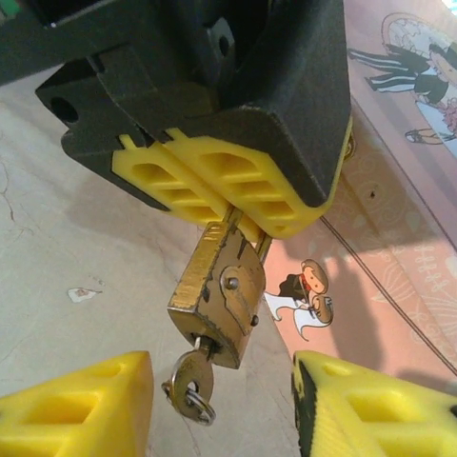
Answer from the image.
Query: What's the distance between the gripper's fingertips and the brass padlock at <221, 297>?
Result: about 2 cm
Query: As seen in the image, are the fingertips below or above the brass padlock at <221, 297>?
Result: below
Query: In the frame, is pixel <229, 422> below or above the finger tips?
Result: below
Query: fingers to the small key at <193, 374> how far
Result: about 1 cm
